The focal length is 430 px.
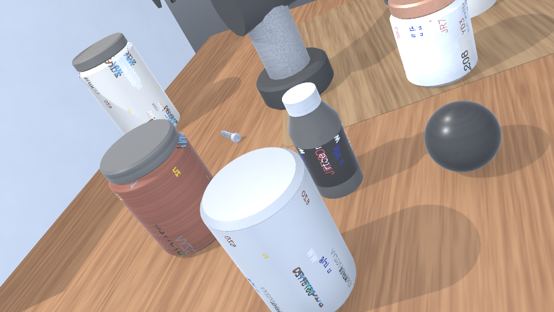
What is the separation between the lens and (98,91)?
1.969ft

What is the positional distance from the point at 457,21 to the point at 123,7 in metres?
0.673

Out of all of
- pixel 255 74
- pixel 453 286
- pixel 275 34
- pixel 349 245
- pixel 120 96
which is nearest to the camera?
pixel 453 286

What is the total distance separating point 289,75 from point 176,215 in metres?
0.248

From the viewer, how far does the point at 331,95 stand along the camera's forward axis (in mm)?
540

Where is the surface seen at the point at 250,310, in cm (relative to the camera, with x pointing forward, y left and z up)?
(33.8, 2.1, -12.1)

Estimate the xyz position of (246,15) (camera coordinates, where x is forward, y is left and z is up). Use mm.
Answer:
(483, 34, 157)

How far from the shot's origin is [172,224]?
390 mm

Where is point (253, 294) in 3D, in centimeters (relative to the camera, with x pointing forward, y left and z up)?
(34.9, 1.9, -11.2)

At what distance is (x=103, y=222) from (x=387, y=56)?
0.416 m

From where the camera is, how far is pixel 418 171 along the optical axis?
0.376m

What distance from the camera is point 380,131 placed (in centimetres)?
44.3

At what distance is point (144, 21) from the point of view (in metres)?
0.904

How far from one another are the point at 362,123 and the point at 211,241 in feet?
0.659

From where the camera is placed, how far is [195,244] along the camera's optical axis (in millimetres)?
407

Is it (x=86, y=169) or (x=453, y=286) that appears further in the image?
(x=86, y=169)

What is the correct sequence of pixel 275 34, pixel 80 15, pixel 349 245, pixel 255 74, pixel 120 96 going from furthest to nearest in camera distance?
pixel 80 15 > pixel 255 74 > pixel 120 96 > pixel 275 34 > pixel 349 245

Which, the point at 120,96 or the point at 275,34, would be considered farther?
the point at 120,96

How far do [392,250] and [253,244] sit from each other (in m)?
0.124

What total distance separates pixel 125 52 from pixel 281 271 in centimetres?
44.2

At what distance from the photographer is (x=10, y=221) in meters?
0.617

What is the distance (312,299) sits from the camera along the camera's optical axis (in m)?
0.288

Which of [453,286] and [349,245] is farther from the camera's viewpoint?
[349,245]
